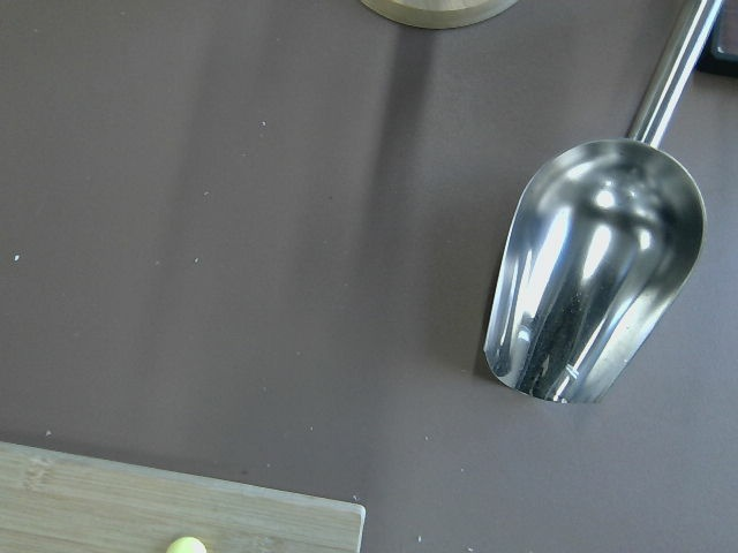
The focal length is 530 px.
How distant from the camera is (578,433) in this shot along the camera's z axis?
30.7 centimetres

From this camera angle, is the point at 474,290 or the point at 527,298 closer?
the point at 527,298

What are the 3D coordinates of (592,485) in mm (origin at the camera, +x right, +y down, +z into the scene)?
(126, 120, 303)

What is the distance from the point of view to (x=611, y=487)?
303 millimetres

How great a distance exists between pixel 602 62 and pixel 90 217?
1.109 feet

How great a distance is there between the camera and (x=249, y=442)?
31.4 cm

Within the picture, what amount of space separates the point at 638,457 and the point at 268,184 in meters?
0.272

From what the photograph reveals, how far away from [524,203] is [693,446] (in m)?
0.172

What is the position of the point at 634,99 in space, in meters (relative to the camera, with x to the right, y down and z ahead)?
(0.165, -0.110, 0.332)

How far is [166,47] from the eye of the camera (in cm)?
35.0

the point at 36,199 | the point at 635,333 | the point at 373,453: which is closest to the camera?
the point at 635,333

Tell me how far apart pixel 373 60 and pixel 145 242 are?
18.5 cm

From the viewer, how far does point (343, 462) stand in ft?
1.019

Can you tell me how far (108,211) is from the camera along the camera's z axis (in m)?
0.336

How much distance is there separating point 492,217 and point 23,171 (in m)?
0.300

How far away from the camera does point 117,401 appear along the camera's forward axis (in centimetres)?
32.1

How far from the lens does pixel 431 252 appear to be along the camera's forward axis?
1.065ft

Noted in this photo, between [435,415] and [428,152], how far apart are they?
0.525 feet

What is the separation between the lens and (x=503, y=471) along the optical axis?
30.6 centimetres

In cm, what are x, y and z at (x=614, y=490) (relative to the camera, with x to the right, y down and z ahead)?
(13.8, 12.3, 30.2)

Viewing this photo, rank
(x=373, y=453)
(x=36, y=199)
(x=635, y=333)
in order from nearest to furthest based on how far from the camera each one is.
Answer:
1. (x=635, y=333)
2. (x=373, y=453)
3. (x=36, y=199)

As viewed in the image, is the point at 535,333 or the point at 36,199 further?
the point at 36,199
